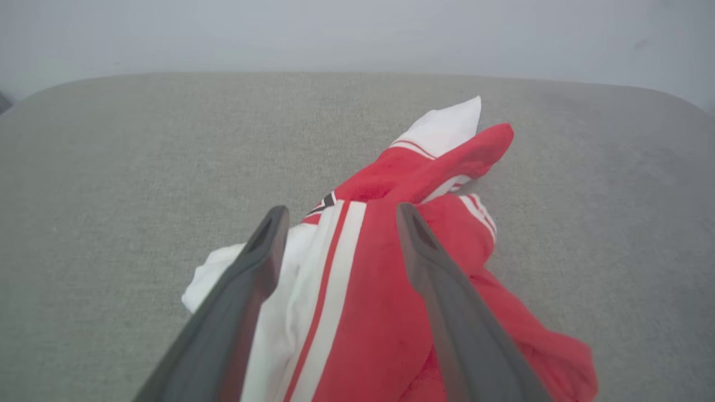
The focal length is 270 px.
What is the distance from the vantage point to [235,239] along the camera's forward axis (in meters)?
0.203

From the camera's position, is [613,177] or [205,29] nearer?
[613,177]

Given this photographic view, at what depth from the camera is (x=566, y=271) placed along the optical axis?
20.6 cm

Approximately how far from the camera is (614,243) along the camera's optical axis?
22.4cm

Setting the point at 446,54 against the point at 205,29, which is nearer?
the point at 205,29

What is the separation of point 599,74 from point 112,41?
41.38 inches

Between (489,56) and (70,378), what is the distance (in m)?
0.742

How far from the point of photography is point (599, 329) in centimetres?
18.4

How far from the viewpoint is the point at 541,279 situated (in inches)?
7.91

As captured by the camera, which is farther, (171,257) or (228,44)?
(228,44)

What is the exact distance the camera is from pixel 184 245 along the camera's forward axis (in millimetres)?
198

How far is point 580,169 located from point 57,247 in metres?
0.471

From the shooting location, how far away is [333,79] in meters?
0.375

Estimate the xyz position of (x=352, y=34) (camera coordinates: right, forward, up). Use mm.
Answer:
(-6, 515, 300)

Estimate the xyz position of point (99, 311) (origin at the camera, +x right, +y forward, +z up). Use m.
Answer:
(-0.165, 0.167, -0.077)

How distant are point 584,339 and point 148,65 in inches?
29.20

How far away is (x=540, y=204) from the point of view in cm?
24.4

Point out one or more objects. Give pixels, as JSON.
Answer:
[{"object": "garment", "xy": [363, 318]}]
